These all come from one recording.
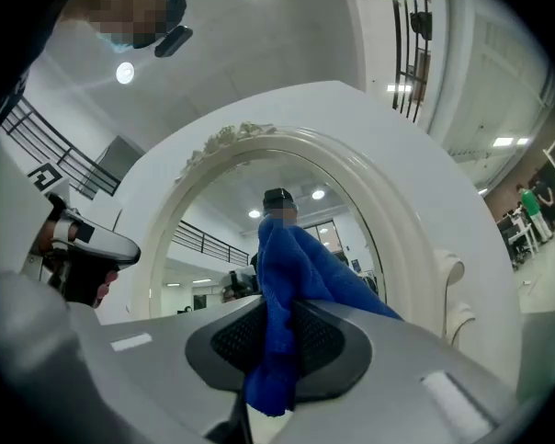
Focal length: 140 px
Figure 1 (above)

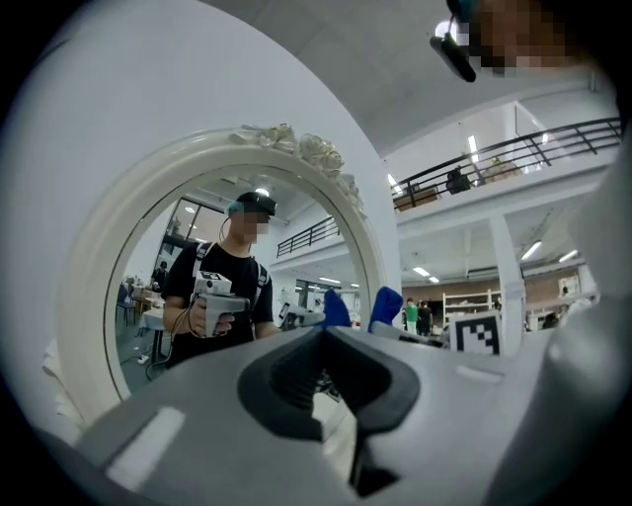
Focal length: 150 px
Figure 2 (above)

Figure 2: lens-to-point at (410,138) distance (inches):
102.1
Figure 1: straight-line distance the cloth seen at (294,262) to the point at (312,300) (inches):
1.2
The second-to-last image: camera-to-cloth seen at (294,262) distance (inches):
3.8
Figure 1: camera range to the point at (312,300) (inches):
3.6
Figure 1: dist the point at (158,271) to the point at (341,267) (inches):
16.3
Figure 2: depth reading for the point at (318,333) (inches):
3.9
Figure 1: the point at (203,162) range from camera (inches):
13.2
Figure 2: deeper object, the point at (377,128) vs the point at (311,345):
point at (377,128)
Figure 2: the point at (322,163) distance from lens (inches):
10.2
